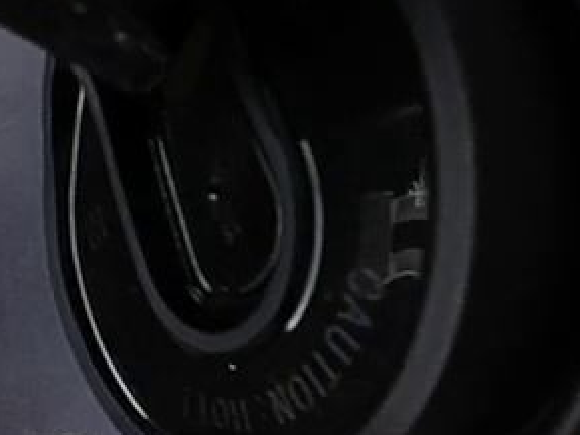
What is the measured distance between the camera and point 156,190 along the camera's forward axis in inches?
3.21

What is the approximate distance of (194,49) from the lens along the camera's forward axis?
77mm

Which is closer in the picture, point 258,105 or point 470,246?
point 470,246

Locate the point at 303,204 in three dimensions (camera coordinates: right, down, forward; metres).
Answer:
(0.001, -0.001, 0.067)

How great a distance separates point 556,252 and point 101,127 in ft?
0.18

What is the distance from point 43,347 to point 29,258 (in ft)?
0.17

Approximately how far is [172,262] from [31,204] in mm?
330

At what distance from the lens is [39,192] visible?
0.37 meters

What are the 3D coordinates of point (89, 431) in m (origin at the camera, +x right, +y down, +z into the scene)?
(-0.106, 0.113, 0.346)

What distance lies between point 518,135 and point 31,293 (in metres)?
0.38

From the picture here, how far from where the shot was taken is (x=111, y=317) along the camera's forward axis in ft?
0.28

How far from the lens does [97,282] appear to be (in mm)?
86

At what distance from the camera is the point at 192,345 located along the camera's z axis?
7.6 cm

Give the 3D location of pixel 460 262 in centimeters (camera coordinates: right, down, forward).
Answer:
(1.2, 0.3, 4.9)

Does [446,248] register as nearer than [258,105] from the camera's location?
Yes

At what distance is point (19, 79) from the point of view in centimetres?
39.8

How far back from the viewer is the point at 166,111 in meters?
0.08

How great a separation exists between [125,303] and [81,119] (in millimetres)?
24

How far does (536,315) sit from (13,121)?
0.40m

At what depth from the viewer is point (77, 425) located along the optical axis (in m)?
0.35
